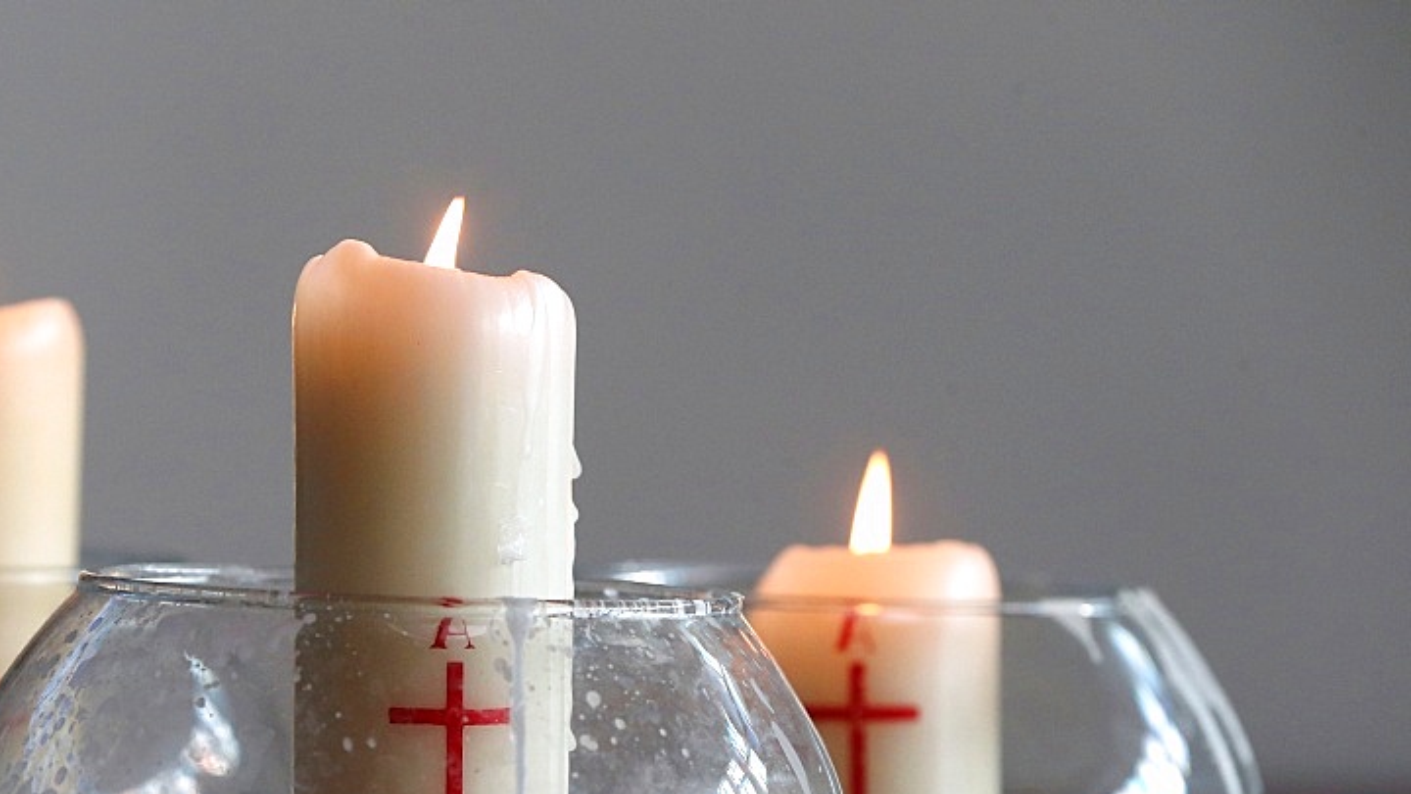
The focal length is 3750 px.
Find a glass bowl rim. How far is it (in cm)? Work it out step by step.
Location: (291, 598)
Edge pixels: (79, 581), (737, 604)
Size in the image = sqrt((737 - 79)^2 + (604 - 581)^2) = 658 px
Physical size ≈ 15.3 cm
Distance from the camera = focal length * physical size / size in the image = 3750 * 15.3 / 658 = 87.2 cm
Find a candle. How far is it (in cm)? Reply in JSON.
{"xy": [428, 671], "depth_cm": 83.3}
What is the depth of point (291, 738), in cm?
84.0
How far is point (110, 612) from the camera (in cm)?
87.2
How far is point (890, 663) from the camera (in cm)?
104.3
